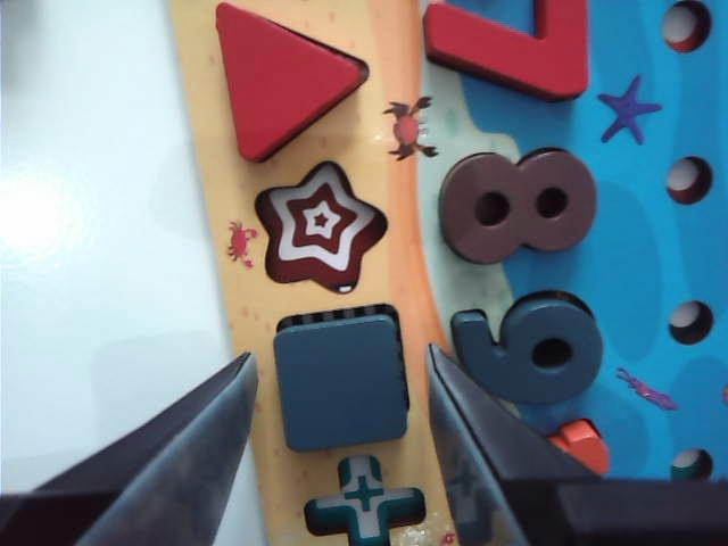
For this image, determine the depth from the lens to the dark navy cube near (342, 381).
approximately 138 mm

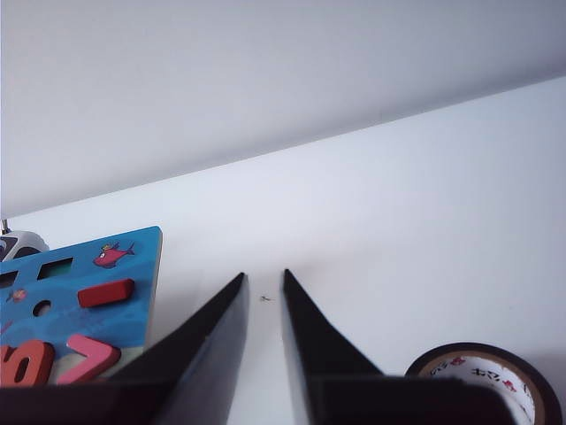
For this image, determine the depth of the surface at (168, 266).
approximately 372 mm

